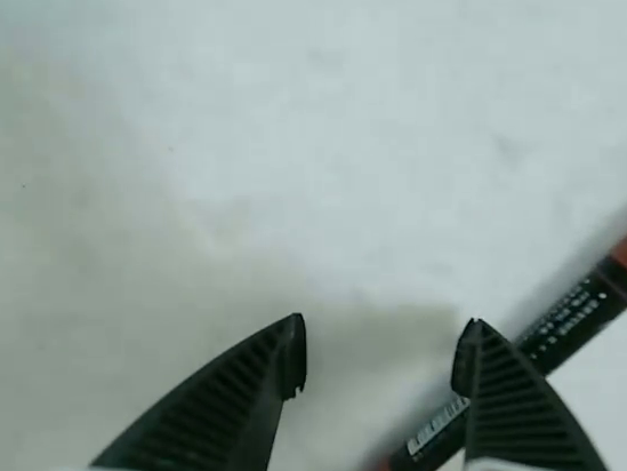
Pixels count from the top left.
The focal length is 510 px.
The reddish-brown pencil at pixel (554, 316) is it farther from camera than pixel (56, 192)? no
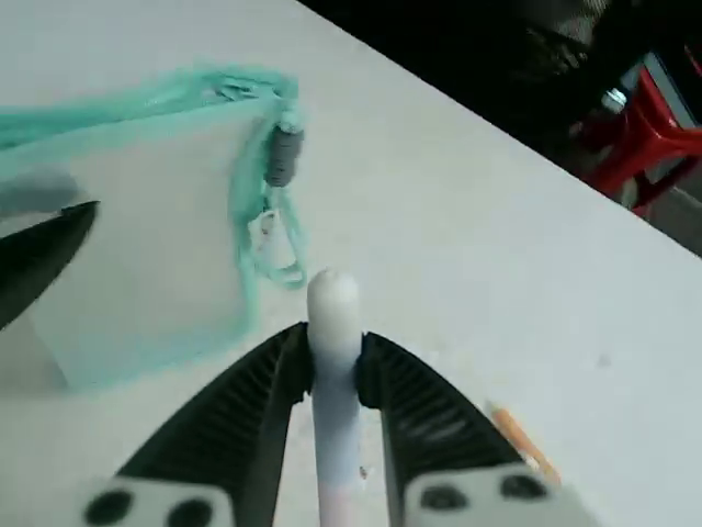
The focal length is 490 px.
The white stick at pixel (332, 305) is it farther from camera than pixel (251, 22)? no
